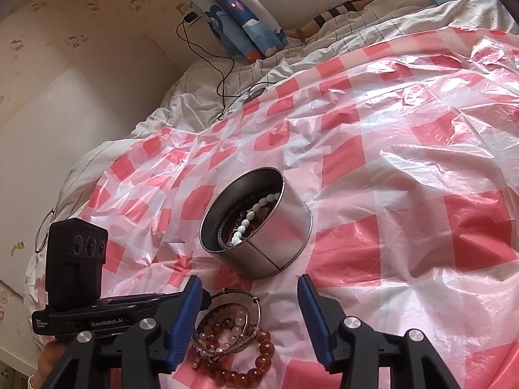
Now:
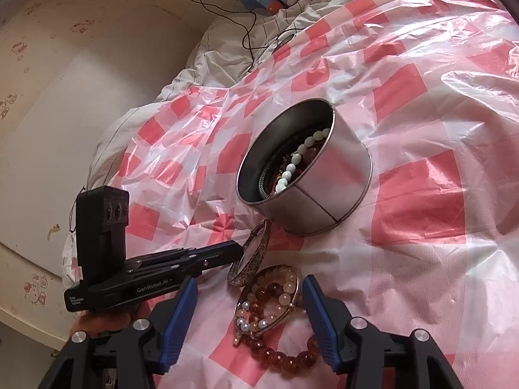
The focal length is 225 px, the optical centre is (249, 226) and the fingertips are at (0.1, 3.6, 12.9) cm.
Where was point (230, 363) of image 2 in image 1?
[191, 382]
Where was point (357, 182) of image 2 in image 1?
[298, 239]
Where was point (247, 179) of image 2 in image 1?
[209, 229]
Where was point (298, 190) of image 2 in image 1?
[250, 245]
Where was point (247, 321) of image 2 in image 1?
[205, 348]
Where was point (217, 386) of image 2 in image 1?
out of view
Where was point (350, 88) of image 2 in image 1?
[304, 153]
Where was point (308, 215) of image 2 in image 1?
[257, 264]
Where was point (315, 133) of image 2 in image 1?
[268, 195]
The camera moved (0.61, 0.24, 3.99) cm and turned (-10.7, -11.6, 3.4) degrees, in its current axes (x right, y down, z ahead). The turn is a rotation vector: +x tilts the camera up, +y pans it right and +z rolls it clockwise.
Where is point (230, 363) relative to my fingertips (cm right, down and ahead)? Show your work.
Same point in image 1: (191, 382)
Lens distortion: too large to triangulate
Depth by eye ≈ 15.2 cm
Right of the camera ≈ -1.5 cm
Down from the camera ≈ 10.8 cm
Offset = (right, down, depth) - fingertips = (-1.5, 10.8, 15.2) - (0.1, 3.6, 12.9) = (-1.6, 7.2, 2.3) cm
Between the fingers? no
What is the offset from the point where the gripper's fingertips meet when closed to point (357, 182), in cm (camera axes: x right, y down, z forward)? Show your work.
Same point in image 1: (298, 239)
Lens distortion: too large to triangulate
Depth by eye ≈ 13.0 cm
Right of the camera ≈ 6.9 cm
Down from the camera ≈ -2.8 cm
Offset = (right, down, depth) - fingertips = (6.9, -2.8, 13.0) - (0.1, 3.6, 12.9) = (6.8, -6.4, 0.1) cm
Between the fingers? no
